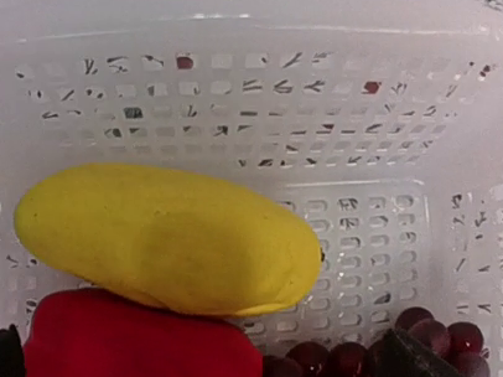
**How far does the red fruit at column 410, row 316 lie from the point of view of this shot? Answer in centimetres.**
16.9 centimetres from the camera.

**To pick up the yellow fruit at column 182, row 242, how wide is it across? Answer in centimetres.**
4.8 centimetres, roughly.

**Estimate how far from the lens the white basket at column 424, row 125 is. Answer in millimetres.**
Depth: 157 millimetres.

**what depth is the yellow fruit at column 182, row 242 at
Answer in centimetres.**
Maybe 13.5 centimetres.

